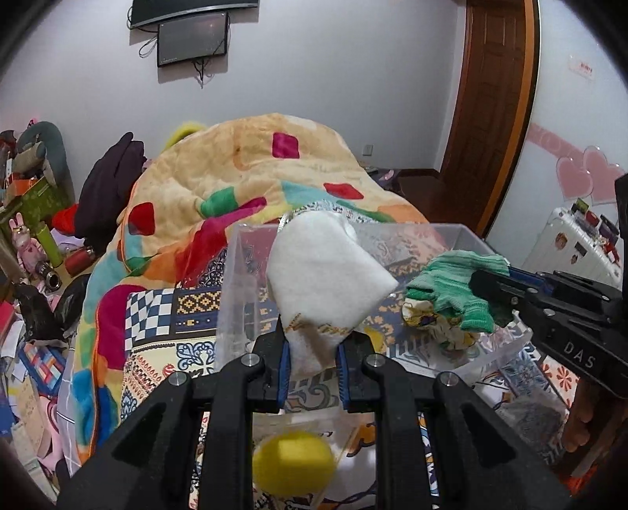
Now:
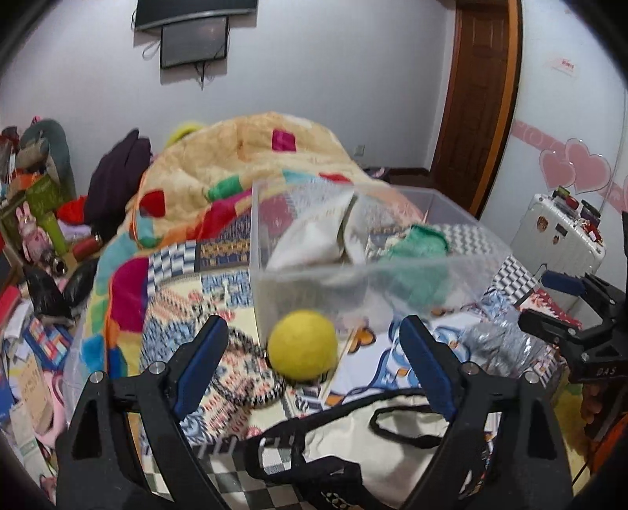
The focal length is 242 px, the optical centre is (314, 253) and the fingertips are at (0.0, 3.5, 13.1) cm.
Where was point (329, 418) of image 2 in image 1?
out of view
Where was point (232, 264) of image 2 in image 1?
[212, 328]
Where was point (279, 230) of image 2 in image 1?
[269, 281]
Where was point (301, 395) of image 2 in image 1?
[291, 502]
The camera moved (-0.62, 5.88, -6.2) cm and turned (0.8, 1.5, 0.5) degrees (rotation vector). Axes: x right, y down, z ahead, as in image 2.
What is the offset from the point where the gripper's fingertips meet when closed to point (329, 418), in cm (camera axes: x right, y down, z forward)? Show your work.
In image 1: out of view, so can't triangulate
Depth: about 12.0 cm
Right of the camera: about 0.9 cm
Down from the camera: about 9.8 cm
From the fingertips = (right, down, depth) - fingertips = (0.9, 9.8, 12.0) - (0.0, 3.5, 13.1) = (0.9, 6.3, -1.1) cm
Would closing now pinch that exact spot? no
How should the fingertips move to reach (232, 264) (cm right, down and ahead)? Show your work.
In image 1: (212, 328)
Lens distortion: too large to triangulate
Depth: about 25.8 cm
Right of the camera: about -9.2 cm
Down from the camera: about 1.2 cm
From the fingertips = (right, down, depth) - fingertips = (-9.2, 1.2, 25.8) - (0.0, 3.5, 13.1) = (-9.2, -2.3, 12.7) cm
Would closing now pinch that exact spot? no
